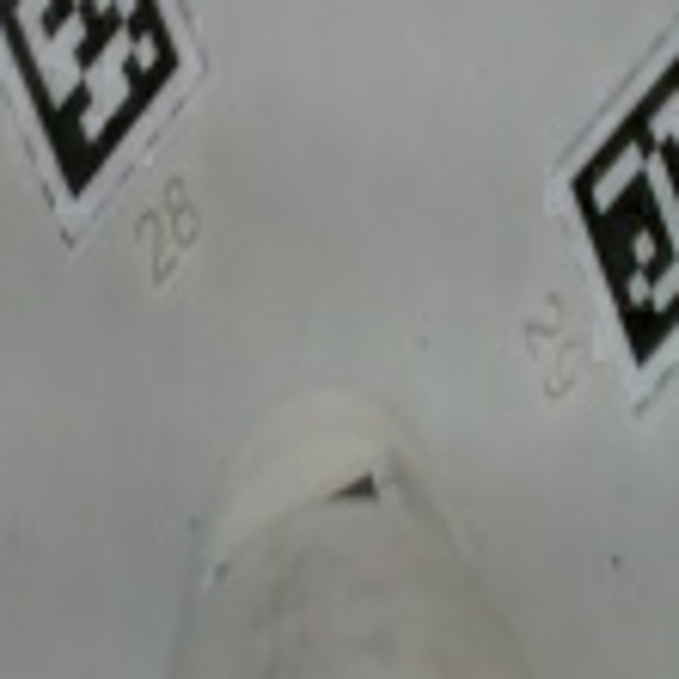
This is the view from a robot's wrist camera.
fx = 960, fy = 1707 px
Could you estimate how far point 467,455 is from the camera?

15.5 cm.

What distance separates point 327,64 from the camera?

15.0 cm.

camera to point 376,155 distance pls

15.1 cm.

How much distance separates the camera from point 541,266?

15.3 cm.

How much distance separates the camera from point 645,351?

15.5 cm.

